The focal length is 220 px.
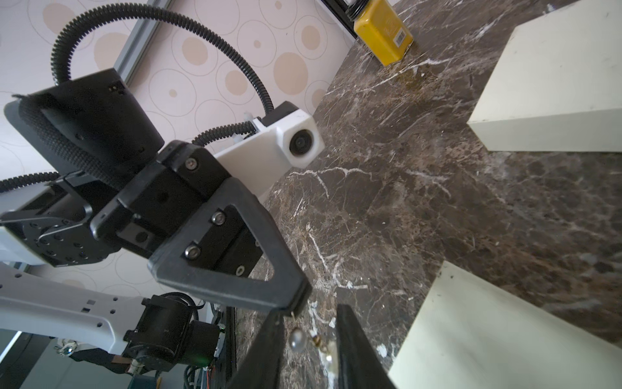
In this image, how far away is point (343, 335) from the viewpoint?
75mm

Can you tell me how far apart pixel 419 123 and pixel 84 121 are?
29.3 cm

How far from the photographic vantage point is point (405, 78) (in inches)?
12.45

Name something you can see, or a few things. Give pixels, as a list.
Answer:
- earring [297, 340]

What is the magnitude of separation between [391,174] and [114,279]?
0.769 m

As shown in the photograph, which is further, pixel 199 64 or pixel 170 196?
pixel 199 64

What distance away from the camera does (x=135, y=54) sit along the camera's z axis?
48.6cm

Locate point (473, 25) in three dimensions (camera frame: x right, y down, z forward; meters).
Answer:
(0.189, -0.182, 0.252)

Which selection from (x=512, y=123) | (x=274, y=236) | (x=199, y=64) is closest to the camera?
(x=274, y=236)

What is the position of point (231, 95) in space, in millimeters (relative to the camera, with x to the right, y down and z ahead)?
(-217, -250, 596)

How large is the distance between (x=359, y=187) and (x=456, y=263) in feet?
0.489

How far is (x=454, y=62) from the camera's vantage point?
0.250m

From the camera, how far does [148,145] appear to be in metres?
0.167

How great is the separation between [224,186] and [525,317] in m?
0.160

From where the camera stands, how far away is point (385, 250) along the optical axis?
21.2 centimetres

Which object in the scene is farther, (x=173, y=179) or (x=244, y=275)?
(x=244, y=275)

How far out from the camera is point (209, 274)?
11.1cm

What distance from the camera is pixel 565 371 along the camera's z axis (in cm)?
7.9
